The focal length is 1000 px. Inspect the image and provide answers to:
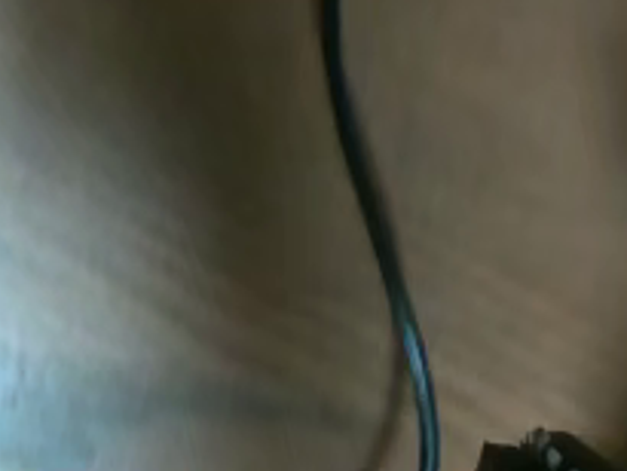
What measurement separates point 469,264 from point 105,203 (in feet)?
0.327

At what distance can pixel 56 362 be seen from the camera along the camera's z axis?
245 mm

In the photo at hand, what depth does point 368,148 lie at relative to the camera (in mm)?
263

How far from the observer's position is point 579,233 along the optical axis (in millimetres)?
285

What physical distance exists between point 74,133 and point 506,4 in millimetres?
120

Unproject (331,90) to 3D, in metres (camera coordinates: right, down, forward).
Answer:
(0.004, -0.038, 0.258)

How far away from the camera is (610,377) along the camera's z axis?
29.4 centimetres

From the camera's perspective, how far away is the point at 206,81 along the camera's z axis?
24.7 centimetres

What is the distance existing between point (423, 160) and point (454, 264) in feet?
0.097

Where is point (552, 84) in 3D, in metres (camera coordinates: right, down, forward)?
(0.064, -0.042, 0.277)

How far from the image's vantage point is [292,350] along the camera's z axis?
0.264 metres

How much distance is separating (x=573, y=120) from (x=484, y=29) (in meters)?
0.036

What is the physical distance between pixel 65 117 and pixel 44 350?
5.8 cm

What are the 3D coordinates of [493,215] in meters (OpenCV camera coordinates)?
(0.048, -0.006, 0.277)

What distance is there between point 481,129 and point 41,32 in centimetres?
11.9

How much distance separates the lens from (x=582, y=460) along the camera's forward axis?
9.1 cm

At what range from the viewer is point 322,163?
0.260m

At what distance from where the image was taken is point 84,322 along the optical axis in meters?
0.246
